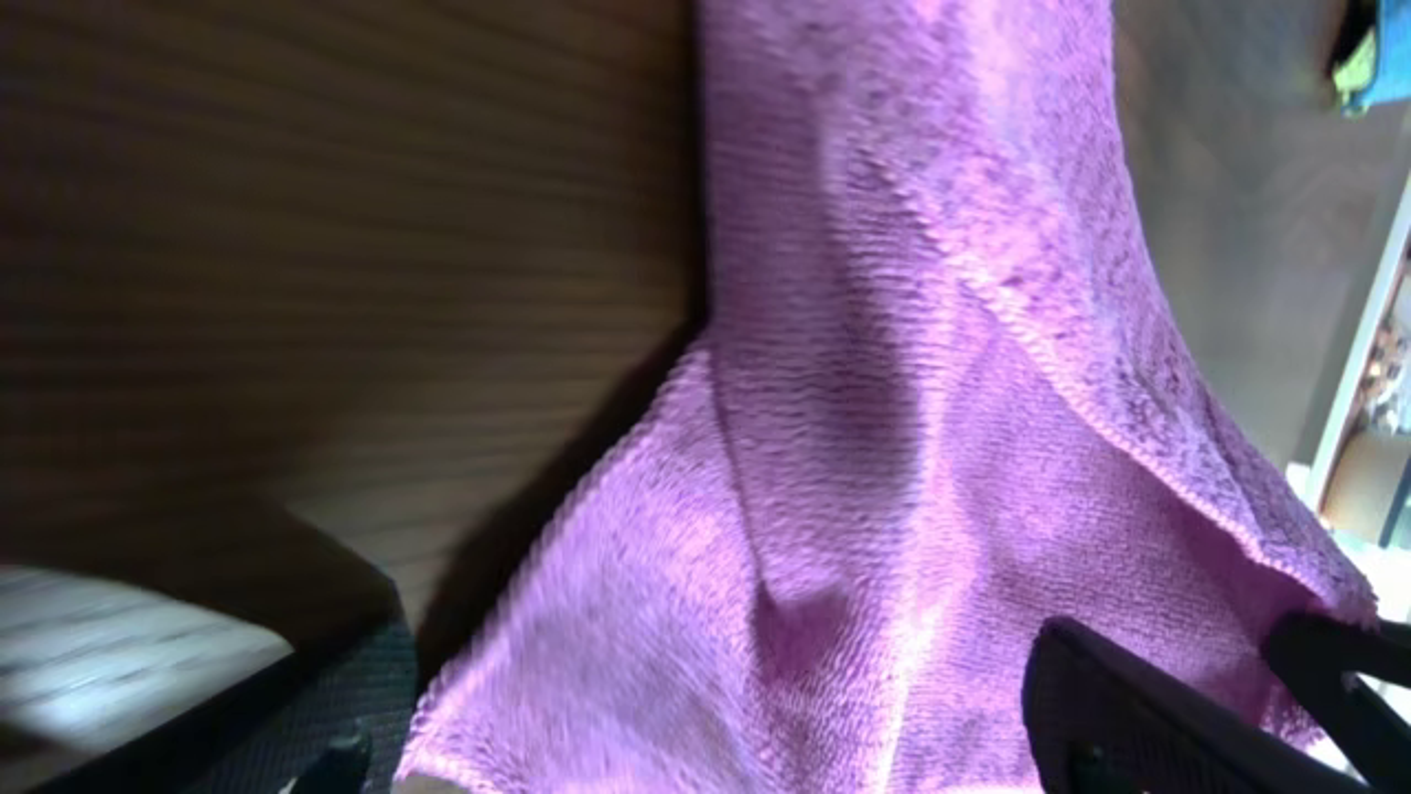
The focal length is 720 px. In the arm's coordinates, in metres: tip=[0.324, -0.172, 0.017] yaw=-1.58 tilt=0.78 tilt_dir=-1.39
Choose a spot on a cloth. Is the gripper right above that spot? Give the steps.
Cloth: at (722, 638)
Where the gripper would land: (587, 571)
Gap right in the image ≈ 0.021 m
Gap up in the image ≈ -0.018 m
Image right, in the arm's axes = (cos(yaw), sin(yaw)) = (cos(-1.58), sin(-1.58)) = (-0.009, -1.000)
Image up, in the arm's axes = (-sin(yaw), cos(yaw)) = (1.000, -0.009)
Move = gap right × image right + gap up × image up = 0.021 × (-0.009, -1.000) + (-0.018) × (1.000, -0.009) = (-0.018, -0.021) m
Target = tip + move = (0.324, -0.172) + (-0.018, -0.021) = (0.306, -0.193) m
Distance to move = √((-0.018)² + (-0.021)²) = 0.028 m
Lined up (within 0.02 m)? 0.028 ≥ 0.02, so no
